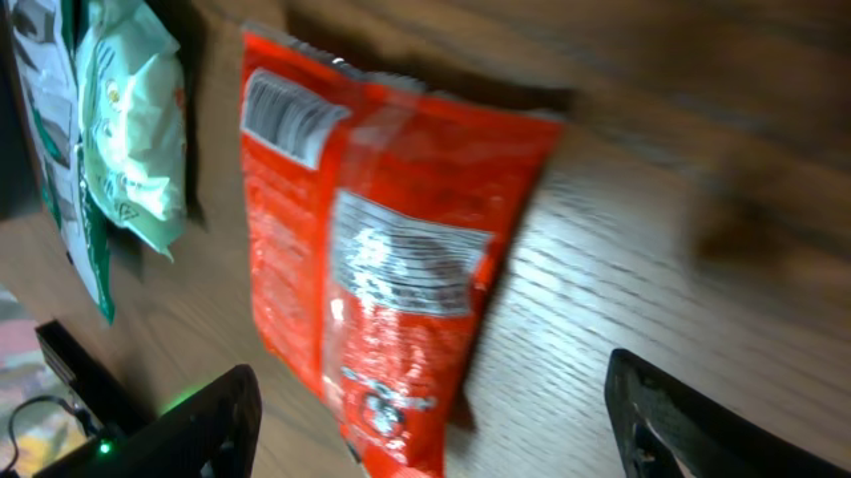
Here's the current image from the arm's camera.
[request] In this wrist-cam shot, is the packet @ [128, 65] on the left or the right side of the fingers?
[reply] Left.
[request] What's the lateral misalignment of the red snack pouch @ [391, 170] relative to the jaws in m?
[reply] 0.008 metres left.
[request] How far past the fingertips, in the pointing direction, is the red snack pouch @ [391, 170] in m?
[reply] 0.037 metres.
